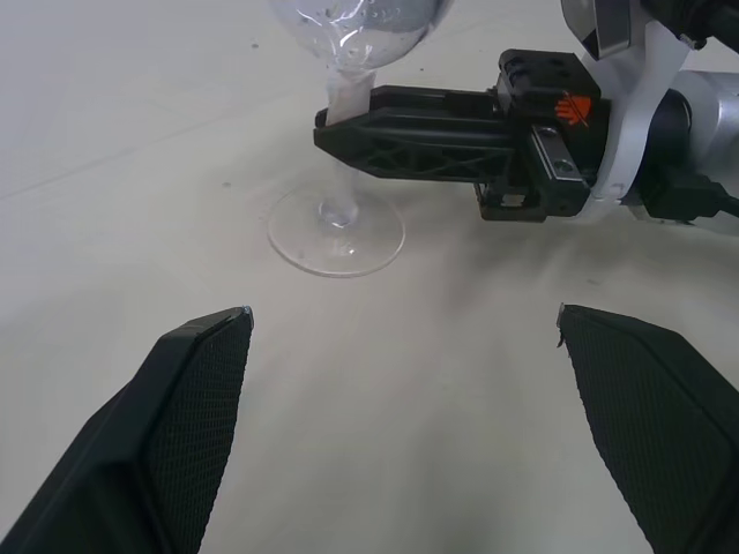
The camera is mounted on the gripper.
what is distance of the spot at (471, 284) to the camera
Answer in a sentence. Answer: Judging by eye, the spot at (471, 284) is 8.5 inches from the camera.
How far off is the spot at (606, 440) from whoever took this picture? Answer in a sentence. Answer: The z-distance from the camera to the spot at (606, 440) is 3.3 inches.
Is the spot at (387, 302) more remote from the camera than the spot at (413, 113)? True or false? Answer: true
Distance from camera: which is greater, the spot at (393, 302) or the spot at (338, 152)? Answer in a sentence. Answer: Comparing how far the spot at (393, 302) and the spot at (338, 152) are from the camera, the farther is the spot at (393, 302).
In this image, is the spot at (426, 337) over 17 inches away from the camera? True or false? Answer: false
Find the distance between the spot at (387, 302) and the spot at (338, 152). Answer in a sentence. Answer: distance from the spot at (387, 302) to the spot at (338, 152) is roughly 2.7 inches
